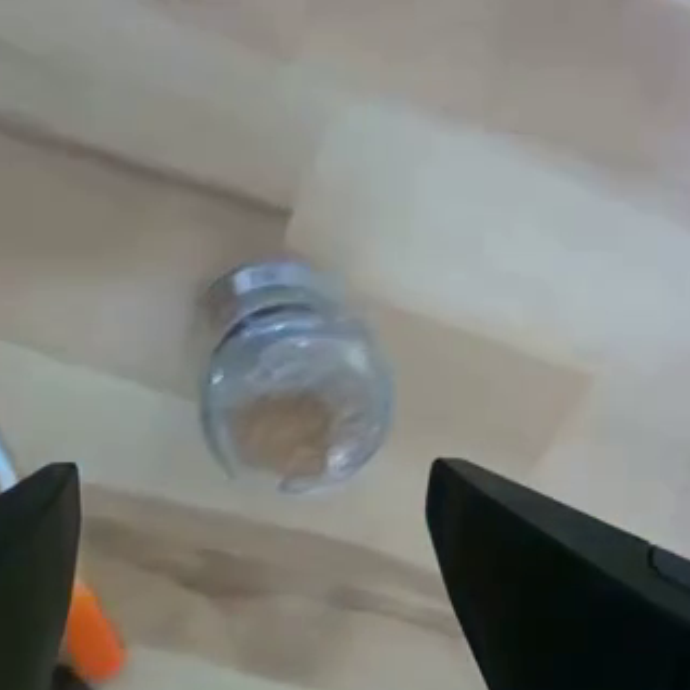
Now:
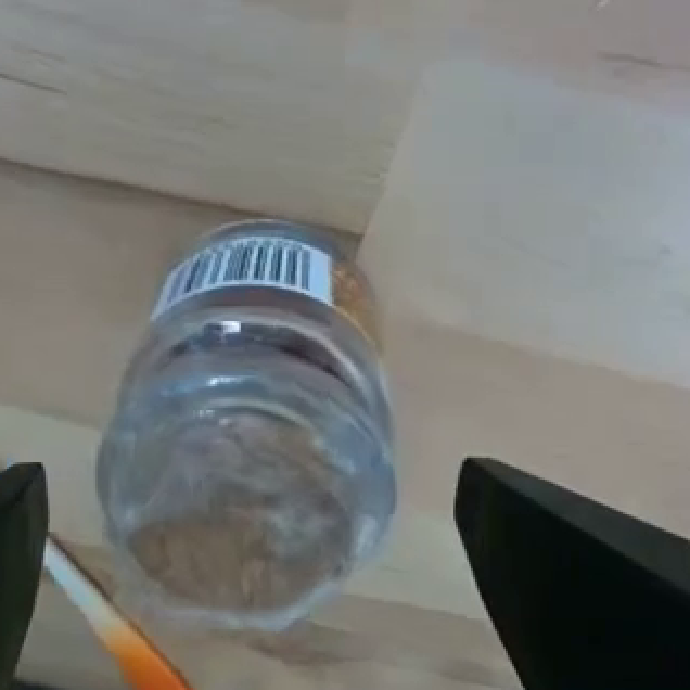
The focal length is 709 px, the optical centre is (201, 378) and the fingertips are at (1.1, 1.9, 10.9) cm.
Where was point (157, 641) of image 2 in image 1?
[91, 578]
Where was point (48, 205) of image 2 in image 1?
[61, 168]
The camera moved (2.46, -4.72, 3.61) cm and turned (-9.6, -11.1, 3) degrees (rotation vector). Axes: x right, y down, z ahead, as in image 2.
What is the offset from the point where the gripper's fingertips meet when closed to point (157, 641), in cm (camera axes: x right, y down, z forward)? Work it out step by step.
Same point in image 1: (91, 578)
Lens distortion: small
With the camera's turn undone = (91, 578) rotated by (9.6, 11.1, -3) degrees = (238, 455)
Parallax in y = 455 - 641 = -186 px
Pixels from centre = 455 - 378 = 77 px
Depth = (focal length · move down - pixels from centre · move ahead) / parallax = (709 · (-4.72) - 77 · 3.61) / (-186) = (-3346.48 - 277.97) / (-186) = -3624.45 / (-186) = 19.5 cm
Right of the camera = (x - centre x) · depth / focal length = (157 - 201) · 19.5 / 709 = -1.2 cm
Down from the camera = (y - centre y) · depth / focal length = (641 - 378) · 19.5 / 709 = 7.2 cm
Offset = (right, down, depth) - fingertips = (-1.2, 7.2, 19.5) - (1.1, 1.9, 10.9) = (-2.3, 5.3, 8.6) cm
Between the fingers? no
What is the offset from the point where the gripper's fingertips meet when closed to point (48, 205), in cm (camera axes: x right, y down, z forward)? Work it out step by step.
Same point in image 1: (61, 168)
Lens distortion: small
With the camera's turn undone = (61, 168) rotated by (9.6, 11.1, -3) degrees = (181, 41)
Parallax in y = 41 - 205 = -164 px
Pixels from centre = 41 - 378 = -337 px
Depth = (focal length · move down - pixels from centre · move ahead) / parallax = (709 · (-4.72) - (-337) · 3.61) / (-164) = (-3346.48 - (-1216.57)) / (-164) = -2129.91 / (-164) = 13.0 cm
Right of the camera = (x - centre x) · depth / focal length = (48 - 201) · 13.0 / 709 = -2.8 cm
Down from the camera = (y - centre y) · depth / focal length = (205 - 378) · 13.0 / 709 = -3.2 cm
Offset = (right, down, depth) - fingertips = (-2.8, -3.2, 13.0) - (1.1, 1.9, 10.9) = (-3.9, -5.1, 2.1) cm
Between the fingers? no
